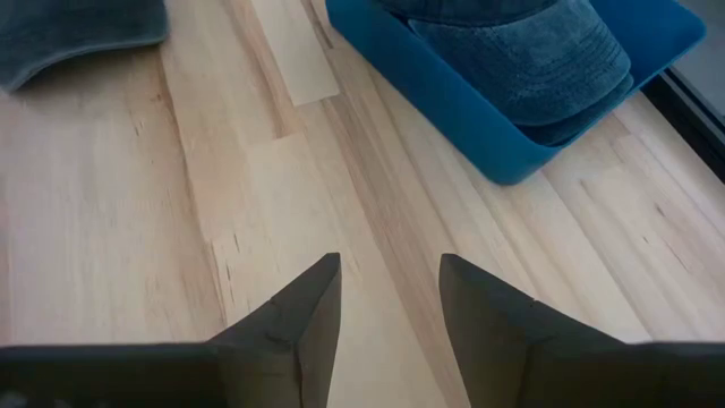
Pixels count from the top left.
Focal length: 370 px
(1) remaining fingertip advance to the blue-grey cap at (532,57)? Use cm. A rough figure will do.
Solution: Around 18 centimetres to go.
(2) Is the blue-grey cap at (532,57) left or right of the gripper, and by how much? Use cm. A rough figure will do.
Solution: 11 centimetres to the right.
